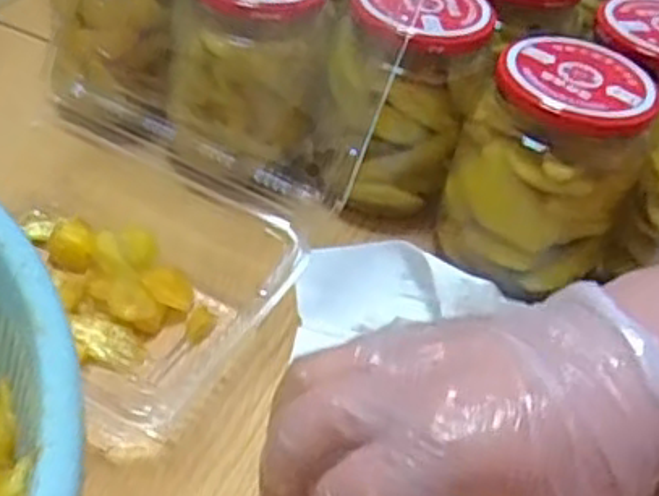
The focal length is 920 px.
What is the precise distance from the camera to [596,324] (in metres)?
0.32

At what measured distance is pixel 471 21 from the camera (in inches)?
17.90

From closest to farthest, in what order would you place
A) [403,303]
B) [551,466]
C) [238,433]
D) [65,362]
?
[65,362], [551,466], [238,433], [403,303]

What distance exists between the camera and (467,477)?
29.8cm

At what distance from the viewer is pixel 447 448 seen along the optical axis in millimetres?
296

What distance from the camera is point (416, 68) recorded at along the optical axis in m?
0.45

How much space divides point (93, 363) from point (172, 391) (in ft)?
0.12

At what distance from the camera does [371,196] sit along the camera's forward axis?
0.51 metres

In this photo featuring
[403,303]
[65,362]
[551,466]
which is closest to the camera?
[65,362]

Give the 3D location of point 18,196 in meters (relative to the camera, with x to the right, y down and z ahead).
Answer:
(-0.208, -0.034, 0.597)

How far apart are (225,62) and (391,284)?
0.462 feet

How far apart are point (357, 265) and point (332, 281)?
0.054 feet

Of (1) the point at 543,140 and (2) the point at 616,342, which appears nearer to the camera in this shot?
(2) the point at 616,342

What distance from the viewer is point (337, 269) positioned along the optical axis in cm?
47.9

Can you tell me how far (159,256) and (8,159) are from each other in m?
0.20

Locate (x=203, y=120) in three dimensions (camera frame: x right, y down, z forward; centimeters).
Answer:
(-6.7, -6.8, 48.3)

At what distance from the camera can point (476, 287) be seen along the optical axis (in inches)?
18.05

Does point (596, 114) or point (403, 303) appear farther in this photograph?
point (403, 303)

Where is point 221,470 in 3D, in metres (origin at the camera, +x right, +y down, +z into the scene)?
(-0.045, 0.090, 0.380)

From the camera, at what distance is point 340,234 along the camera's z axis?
20.15 inches

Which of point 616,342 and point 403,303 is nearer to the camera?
point 616,342

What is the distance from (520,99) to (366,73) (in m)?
0.08

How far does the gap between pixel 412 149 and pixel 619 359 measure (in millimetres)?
200
